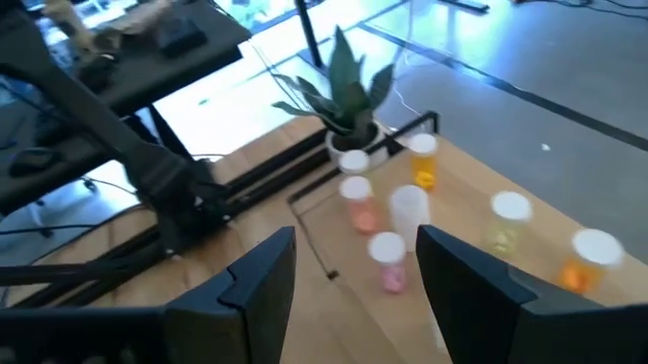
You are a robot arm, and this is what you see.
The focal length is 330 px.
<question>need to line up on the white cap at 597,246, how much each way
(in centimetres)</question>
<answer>16.4 cm right and 5.7 cm down in the gripper's frame.</answer>
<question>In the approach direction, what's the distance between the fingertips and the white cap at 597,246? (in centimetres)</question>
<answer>8.8 cm.</answer>
